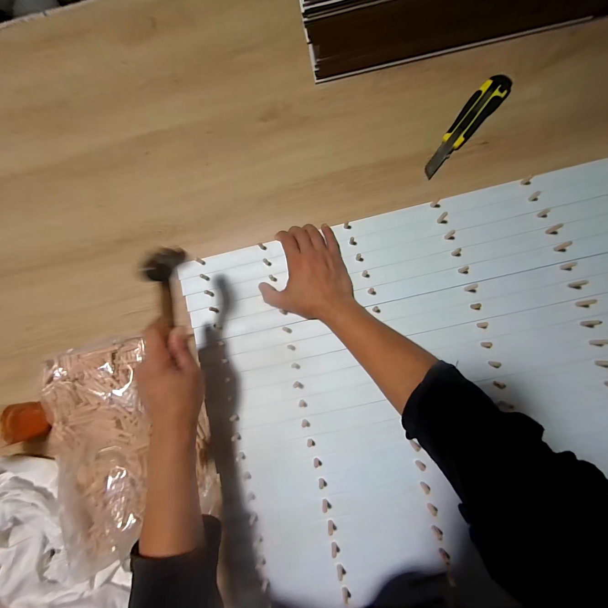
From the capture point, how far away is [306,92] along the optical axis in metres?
0.48

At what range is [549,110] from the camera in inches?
16.97

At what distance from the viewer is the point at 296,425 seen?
0.37 metres

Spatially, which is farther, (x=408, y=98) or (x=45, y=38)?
(x=45, y=38)

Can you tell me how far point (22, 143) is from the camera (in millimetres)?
532

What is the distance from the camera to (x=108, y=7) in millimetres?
540

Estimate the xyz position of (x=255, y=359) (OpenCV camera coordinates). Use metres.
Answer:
(-0.069, 0.079, 0.388)

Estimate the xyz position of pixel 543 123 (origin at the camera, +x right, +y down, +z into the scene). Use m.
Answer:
(0.378, -0.284, 0.429)

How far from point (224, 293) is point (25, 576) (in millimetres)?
461

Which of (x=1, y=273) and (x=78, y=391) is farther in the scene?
(x=1, y=273)

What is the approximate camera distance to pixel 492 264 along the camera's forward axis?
38.3 centimetres

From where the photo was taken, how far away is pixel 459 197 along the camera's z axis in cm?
39.0

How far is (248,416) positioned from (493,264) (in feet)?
1.33

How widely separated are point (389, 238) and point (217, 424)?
36.1cm

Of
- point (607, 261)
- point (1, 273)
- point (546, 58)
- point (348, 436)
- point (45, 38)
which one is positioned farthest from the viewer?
point (45, 38)

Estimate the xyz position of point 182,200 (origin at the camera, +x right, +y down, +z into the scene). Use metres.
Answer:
(-0.214, -0.183, 0.481)

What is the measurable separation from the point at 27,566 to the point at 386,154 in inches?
31.85

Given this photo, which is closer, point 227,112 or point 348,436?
point 348,436

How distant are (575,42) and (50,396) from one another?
103.8cm

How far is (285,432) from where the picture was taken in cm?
37.4

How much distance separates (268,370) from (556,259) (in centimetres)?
42.5

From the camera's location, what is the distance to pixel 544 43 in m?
0.46

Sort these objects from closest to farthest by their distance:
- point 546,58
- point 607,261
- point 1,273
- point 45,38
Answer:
point 607,261, point 546,58, point 1,273, point 45,38
